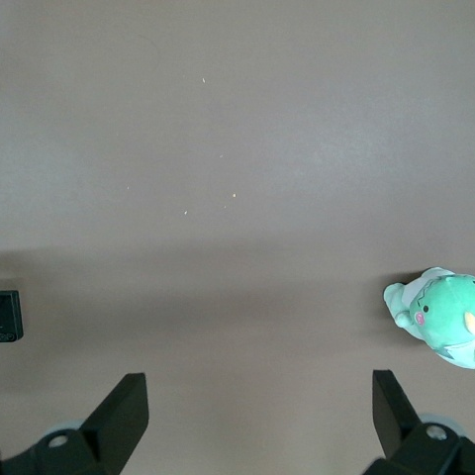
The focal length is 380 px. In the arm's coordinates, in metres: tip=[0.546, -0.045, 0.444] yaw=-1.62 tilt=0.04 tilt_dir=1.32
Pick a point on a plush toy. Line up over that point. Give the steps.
Plush toy: at (446, 309)
Spot straight below the gripper: (285, 246)
Error right in the image ~ 0.189 m
Error up in the image ~ -0.054 m
Image right, in the arm's axes = (cos(yaw), sin(yaw)) = (cos(-1.62), sin(-1.62)) = (-0.049, -0.999)
Image up, in the arm's axes = (-sin(yaw), cos(yaw)) = (0.999, -0.049)
Move = error right * image right + error up * image up = 0.189 * (-0.049, -0.999) + (-0.054) * (0.999, -0.049) = (-0.063, -0.186) m
Goal = tip + move = (0.546, -0.045) + (-0.063, -0.186) = (0.483, -0.231) m
Length of the move = sqrt((-0.063)**2 + (-0.186)**2) = 0.196 m
Lined up before the move (within 0.02 m)? 0.196 >= 0.02, so no
